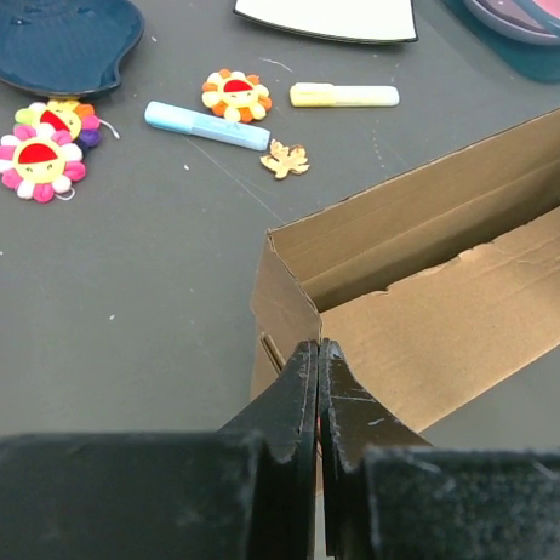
is the box @ x=446, y=278 more right than the gripper fingers
Yes or no?
yes
Please say distance from gripper finger tip until the yellow highlighter @ x=303, y=93. Roughly is fine.
0.41 metres
How far away along the pointing direction is the box @ x=446, y=278 from the gripper fingertips? Roughly is fine.
0.06 metres
